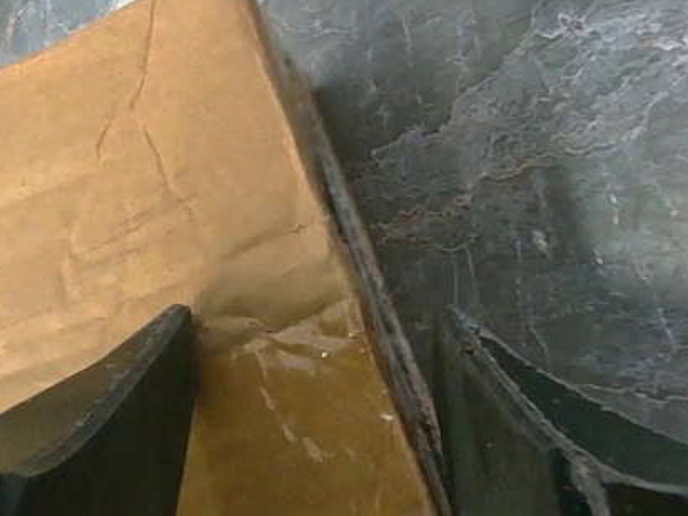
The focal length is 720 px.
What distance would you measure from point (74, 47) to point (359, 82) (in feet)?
0.28

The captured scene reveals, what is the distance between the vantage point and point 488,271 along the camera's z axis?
0.18m

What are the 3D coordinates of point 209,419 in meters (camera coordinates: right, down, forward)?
(-0.027, 0.033, 0.146)

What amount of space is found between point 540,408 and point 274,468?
67 mm

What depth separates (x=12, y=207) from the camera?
0.16m

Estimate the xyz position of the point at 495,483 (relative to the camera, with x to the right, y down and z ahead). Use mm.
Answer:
(20, 30, 98)

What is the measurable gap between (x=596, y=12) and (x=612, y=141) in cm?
2.9

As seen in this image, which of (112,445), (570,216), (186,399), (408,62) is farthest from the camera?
(408,62)

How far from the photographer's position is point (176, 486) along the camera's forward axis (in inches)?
5.22

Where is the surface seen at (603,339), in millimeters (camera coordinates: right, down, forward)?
(58, 18, 164)

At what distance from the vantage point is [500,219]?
0.596 ft

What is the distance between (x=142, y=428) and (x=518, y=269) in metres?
0.10

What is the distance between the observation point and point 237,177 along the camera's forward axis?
0.15 metres

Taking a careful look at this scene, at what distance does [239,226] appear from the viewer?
0.15m

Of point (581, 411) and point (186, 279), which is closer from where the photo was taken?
point (581, 411)

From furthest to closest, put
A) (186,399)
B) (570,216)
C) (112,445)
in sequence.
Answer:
1. (570,216)
2. (186,399)
3. (112,445)

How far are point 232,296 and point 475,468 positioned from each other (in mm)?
62

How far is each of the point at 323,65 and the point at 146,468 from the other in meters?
0.15

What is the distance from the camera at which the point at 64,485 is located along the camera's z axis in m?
0.07

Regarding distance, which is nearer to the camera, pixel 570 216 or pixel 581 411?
pixel 581 411

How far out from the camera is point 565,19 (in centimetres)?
16.6

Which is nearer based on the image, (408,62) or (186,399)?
(186,399)

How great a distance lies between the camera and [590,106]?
0.16 metres
